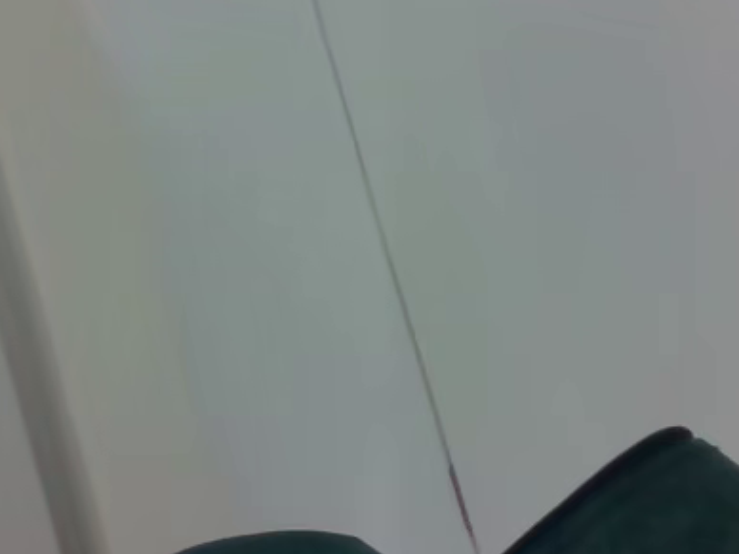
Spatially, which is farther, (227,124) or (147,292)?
(147,292)

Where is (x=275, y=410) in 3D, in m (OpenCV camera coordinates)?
(-0.075, 0.107, 0.917)

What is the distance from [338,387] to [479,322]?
174mm

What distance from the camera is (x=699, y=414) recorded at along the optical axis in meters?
0.58

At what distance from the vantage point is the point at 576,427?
0.65 m

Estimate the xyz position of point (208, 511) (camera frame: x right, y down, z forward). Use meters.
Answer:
(-0.148, 0.216, 1.059)

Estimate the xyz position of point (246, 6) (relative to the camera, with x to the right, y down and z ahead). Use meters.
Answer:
(-0.087, -0.192, 0.815)

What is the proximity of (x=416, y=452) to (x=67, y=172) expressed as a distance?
543 millimetres

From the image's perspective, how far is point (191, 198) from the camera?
37.27 inches

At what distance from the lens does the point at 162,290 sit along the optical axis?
3.379ft

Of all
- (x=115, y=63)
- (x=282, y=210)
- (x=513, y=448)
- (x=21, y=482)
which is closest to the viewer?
(x=513, y=448)

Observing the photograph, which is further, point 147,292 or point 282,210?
point 147,292

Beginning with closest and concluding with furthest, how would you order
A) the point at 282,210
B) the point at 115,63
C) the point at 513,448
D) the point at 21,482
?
the point at 513,448 → the point at 282,210 → the point at 115,63 → the point at 21,482

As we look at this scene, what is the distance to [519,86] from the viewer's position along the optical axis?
0.62 metres

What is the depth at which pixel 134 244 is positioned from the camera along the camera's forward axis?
1.06 m

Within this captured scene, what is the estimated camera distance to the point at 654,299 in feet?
1.92

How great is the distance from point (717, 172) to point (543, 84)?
110 mm

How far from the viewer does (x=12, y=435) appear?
4.342 feet

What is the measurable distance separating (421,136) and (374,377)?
18.7 centimetres

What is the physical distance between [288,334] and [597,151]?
0.35 m

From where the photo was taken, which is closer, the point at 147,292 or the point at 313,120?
the point at 313,120

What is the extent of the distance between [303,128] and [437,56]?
15.4cm

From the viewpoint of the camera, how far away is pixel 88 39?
3.379 ft
